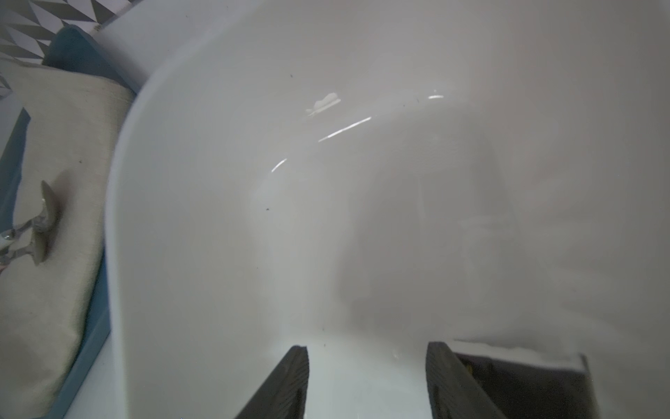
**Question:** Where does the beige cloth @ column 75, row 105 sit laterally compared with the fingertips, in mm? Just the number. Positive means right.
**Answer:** -211

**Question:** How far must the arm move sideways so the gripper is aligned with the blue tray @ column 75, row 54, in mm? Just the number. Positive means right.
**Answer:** -242

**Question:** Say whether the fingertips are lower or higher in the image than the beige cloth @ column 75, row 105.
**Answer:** Lower

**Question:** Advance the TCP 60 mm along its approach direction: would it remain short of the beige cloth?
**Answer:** Yes

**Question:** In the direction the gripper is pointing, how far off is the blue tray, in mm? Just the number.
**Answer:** 180

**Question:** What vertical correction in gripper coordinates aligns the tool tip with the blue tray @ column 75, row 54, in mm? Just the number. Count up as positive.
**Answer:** 114

